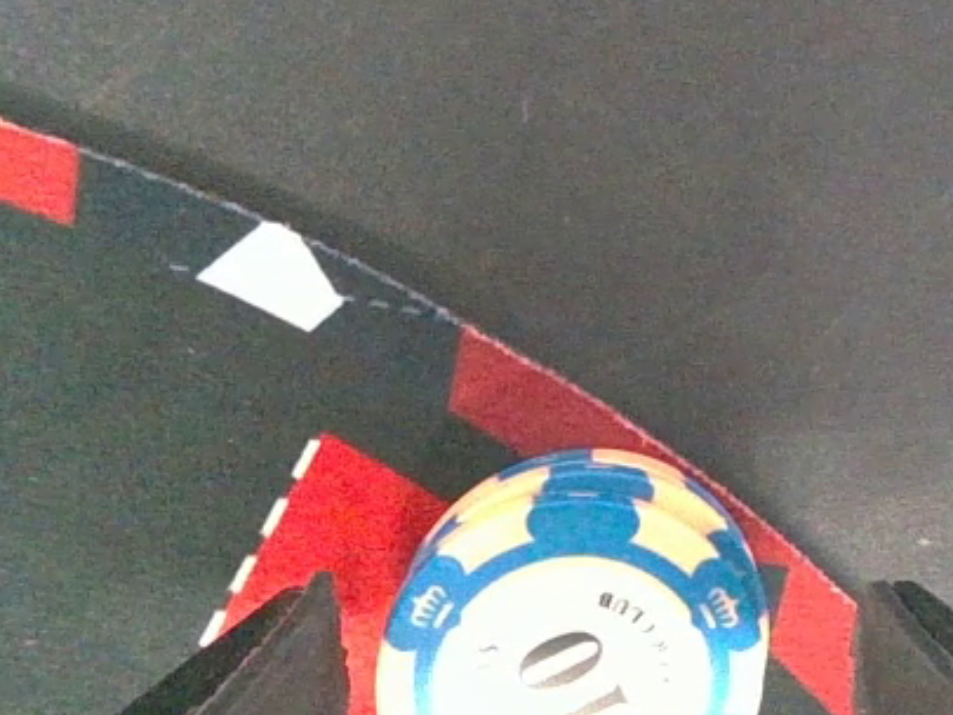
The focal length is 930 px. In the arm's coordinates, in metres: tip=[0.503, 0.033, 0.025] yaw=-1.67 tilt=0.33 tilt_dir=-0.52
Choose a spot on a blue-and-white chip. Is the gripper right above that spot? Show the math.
Blue-and-white chip: pixel (570, 673)
Spot straight below the gripper: (600, 631)
Error right in the picture: about -0.003 m
Error up in the picture: about -0.003 m
Picture right, in the arm's axes = (cos(yaw), sin(yaw)) = (cos(-1.67), sin(-1.67)) = (-0.099, -0.995)
Picture up, in the arm's axes = (-sin(yaw), cos(yaw)) = (0.995, -0.099)
Move = error right * picture right + error up * picture up = -0.003 * (-0.099, -0.995) + (-0.003) * (0.995, -0.099) = (-0.003, 0.003) m
Goal = tip + move = (0.503, 0.033) + (-0.003, 0.003) = (0.500, 0.036) m
Distance to move = sqrt((-0.003)^2 + 0.003^2) = 0.004 m
Lined up (within 0.02 m)? 0.004 < 0.02, so yes
